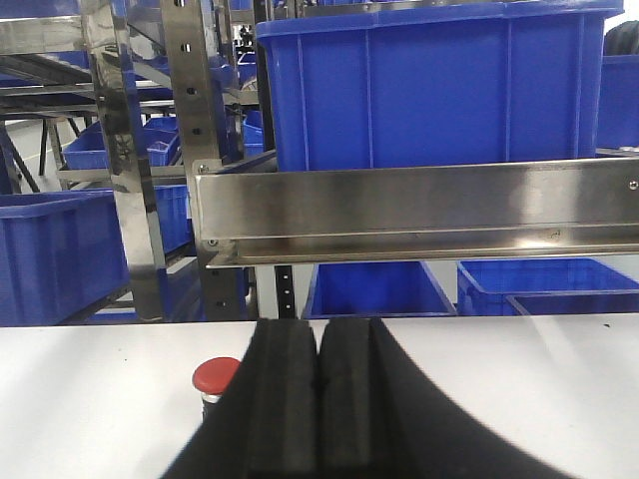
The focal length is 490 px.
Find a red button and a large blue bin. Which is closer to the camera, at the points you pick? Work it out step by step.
Red button: pixel (214, 374), depth ≈ 38.0 cm
Large blue bin: pixel (477, 82), depth ≈ 48.1 cm
Depths: 38.0 < 48.1
Closer: red button
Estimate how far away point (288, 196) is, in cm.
50.4
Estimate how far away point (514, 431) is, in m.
0.376
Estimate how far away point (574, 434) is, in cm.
37.0
